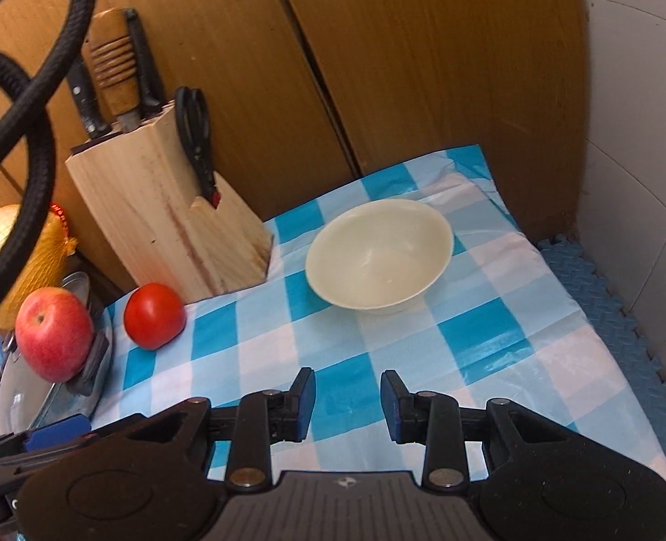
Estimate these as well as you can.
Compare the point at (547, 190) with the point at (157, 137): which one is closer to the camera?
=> The point at (157, 137) sits closer.
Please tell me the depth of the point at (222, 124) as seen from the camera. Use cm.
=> Estimated at 32.8 centimeters.
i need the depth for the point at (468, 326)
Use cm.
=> The point at (468, 326) sits about 23.9 centimeters away.
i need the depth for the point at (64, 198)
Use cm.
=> About 31.8 centimeters.
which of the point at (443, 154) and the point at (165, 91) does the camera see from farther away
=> The point at (443, 154) is the farther one.
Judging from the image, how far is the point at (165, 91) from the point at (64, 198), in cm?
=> Roughly 18.9 centimeters.
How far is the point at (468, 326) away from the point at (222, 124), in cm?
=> About 31.0 centimeters apart.
